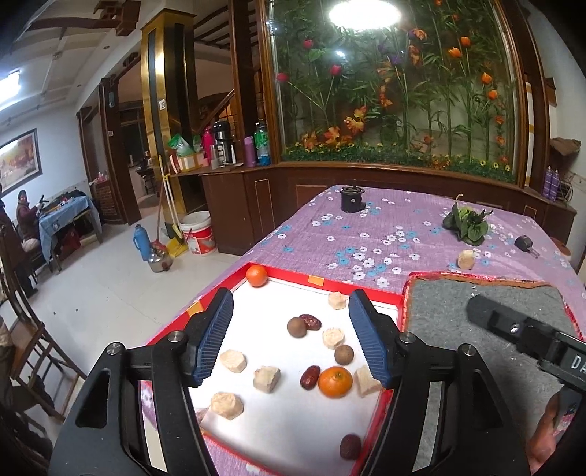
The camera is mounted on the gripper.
What's the depth to point <131, 285>? (Unit: centimeters) Digits only. 163
Farther one, point <349, 99> or point <399, 205>? point <349, 99>
What's the distance to point <304, 415> from the camera position? (Unit: centimeters) Digits only. 17
Point <248, 318> is less than 20 centimeters from camera, true? No
Let me check the distance from point <399, 205> to point <304, 415>. (Unit: centimeters) Digits only. 65
